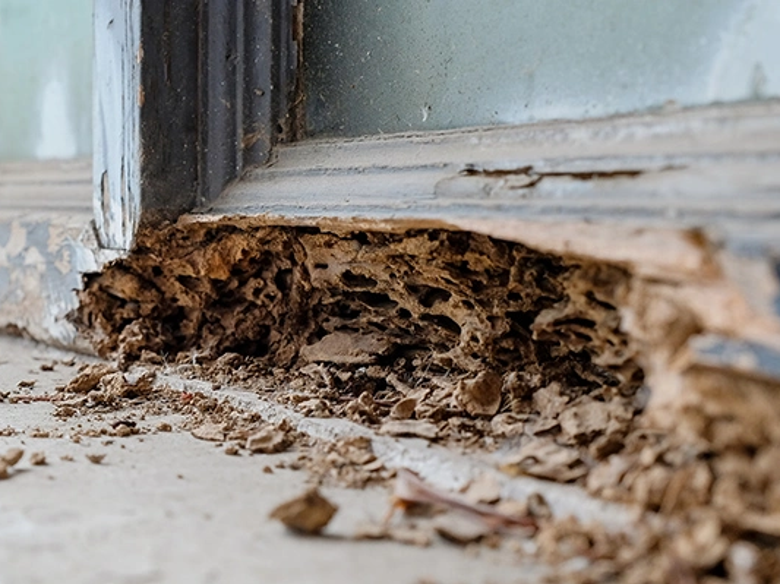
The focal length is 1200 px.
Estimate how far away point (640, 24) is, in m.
0.33
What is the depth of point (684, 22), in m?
0.31
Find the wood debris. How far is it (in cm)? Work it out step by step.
Location: (452, 502)
Endpoints: (392, 485), (534, 529)
Span in the image = sqrt((534 - 392)^2 + (529 - 485)^2) = 149 px
Real span ≈ 3.5 cm
Distance from the camera = focal length * real span / span in the image = 1200 * 3.5 / 149 = 28.2 cm
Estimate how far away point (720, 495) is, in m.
0.25
